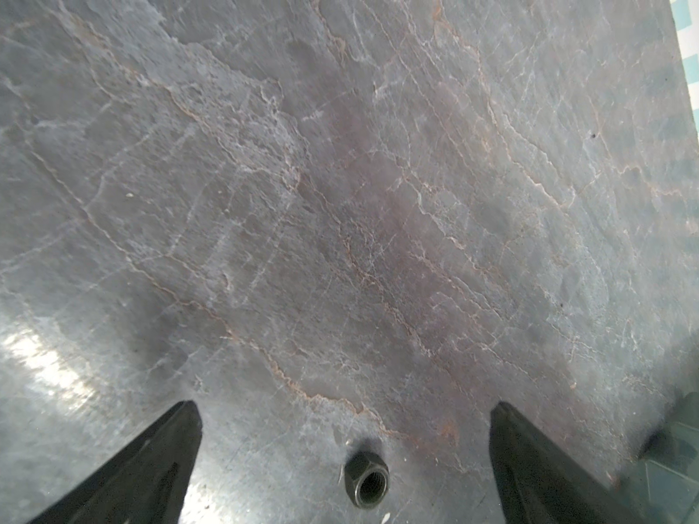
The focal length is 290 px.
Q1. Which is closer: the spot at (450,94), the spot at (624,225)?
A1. The spot at (450,94).

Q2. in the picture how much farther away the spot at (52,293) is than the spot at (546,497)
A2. Looks like 3.1cm.

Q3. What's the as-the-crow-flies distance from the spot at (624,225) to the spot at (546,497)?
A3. Straight line: 31.2cm.

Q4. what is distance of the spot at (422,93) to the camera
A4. Around 16.8cm.

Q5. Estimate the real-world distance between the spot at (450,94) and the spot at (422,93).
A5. The distance is about 2.2cm.

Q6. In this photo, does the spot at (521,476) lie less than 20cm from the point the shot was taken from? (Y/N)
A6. Y

